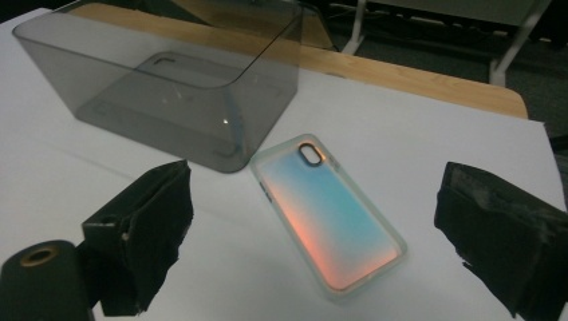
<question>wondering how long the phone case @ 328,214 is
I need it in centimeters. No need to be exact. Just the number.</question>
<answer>15</answer>
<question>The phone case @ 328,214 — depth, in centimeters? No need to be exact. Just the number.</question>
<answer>25</answer>
